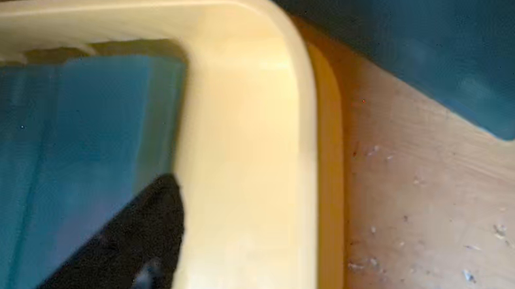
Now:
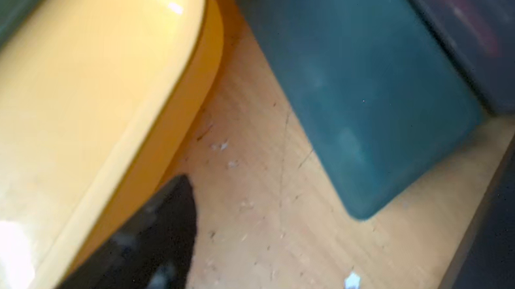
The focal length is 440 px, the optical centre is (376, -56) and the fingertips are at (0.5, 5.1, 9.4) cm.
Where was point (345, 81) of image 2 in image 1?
[445, 41]
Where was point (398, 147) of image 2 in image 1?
[514, 66]
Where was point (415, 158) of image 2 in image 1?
out of view
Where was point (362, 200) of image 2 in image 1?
[507, 124]
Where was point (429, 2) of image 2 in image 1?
out of view
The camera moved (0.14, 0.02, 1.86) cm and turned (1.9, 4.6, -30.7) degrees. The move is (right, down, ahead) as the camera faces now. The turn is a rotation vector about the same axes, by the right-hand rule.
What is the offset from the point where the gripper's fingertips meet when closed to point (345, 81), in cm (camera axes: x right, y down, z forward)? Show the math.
Same point in image 1: (445, 41)
Lens distortion: small, but non-square pixels can throw off triangulation
Depth by eye ≈ 19.4 cm
Right of the camera ≈ -1.4 cm
Down from the camera ≈ 5.7 cm
Offset = (right, down, depth) - fingertips = (-1.4, 5.7, 19.4) - (0.5, 5.1, 9.4) = (-1.9, 0.6, 10.0) cm
Between the fingers? no
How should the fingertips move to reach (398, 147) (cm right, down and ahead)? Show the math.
Same point in image 1: (514, 66)
Lens distortion: small, but non-square pixels can throw off triangulation
Depth by eye ≈ 18.2 cm
Right of the camera ≈ 0.9 cm
Down from the camera ≈ 7.8 cm
Offset = (right, down, depth) - fingertips = (0.9, 7.8, 18.2) - (0.5, 5.1, 9.4) = (0.4, 2.7, 8.8) cm
Between the fingers? no
